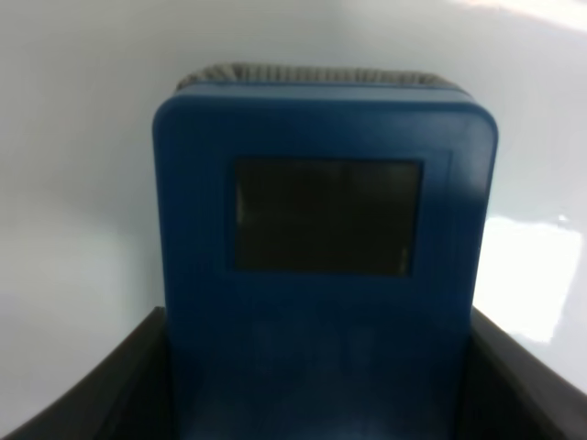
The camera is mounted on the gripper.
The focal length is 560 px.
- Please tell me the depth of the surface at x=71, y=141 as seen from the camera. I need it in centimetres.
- The camera is 14.4 centimetres from the surface at x=71, y=141.
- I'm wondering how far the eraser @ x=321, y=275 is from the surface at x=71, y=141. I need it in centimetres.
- approx 8.0 centimetres
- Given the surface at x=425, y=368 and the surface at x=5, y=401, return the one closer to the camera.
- The surface at x=425, y=368 is the nearer one.
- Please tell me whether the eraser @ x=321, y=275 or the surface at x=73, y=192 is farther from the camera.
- I'd go with the surface at x=73, y=192.
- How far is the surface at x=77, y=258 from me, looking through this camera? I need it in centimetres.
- About 15.3 centimetres from the camera.
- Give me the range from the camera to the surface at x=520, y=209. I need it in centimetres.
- The surface at x=520, y=209 sits about 15.2 centimetres away.
